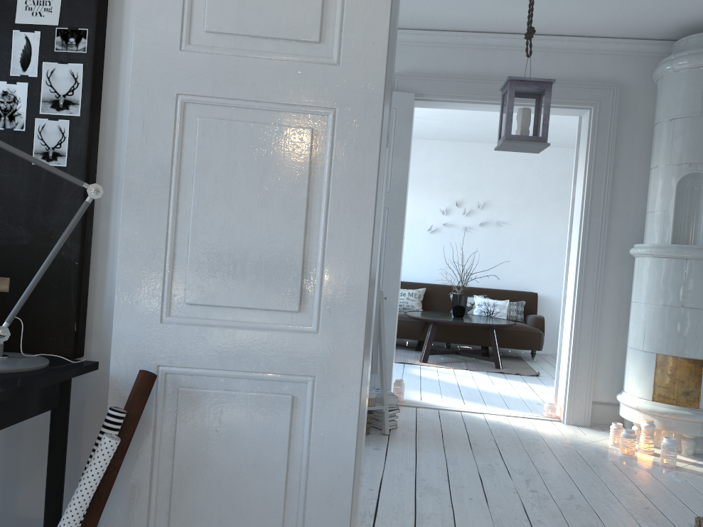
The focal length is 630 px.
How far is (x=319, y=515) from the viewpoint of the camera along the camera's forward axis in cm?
169

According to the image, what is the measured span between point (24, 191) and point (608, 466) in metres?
3.35

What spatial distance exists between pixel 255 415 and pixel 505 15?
3.58 m

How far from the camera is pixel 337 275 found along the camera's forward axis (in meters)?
1.69

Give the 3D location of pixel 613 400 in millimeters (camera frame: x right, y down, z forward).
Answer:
(1934, 1009, 4616)

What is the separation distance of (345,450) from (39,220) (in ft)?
3.55

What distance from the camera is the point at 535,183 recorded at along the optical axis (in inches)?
337

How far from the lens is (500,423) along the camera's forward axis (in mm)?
4462

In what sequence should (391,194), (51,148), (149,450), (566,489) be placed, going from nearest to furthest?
1. (149,450)
2. (51,148)
3. (566,489)
4. (391,194)

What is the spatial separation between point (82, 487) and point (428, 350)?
5.76 meters

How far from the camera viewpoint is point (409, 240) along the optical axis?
8.74m

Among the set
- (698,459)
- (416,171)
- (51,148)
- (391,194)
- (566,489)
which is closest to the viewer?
(51,148)

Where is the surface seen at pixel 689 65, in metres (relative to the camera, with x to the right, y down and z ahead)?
(2.19, -1.28, 4.08)

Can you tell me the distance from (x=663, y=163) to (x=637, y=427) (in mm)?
1777

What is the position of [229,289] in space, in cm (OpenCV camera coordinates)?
(-32, 7, 168)

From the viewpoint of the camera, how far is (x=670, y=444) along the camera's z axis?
3709 millimetres

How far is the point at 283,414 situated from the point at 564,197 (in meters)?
7.59

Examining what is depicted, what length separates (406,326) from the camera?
776 centimetres

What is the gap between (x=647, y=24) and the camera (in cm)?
424

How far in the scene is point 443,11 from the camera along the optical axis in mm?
4298

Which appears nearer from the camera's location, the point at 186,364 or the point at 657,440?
the point at 186,364

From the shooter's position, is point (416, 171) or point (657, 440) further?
point (416, 171)
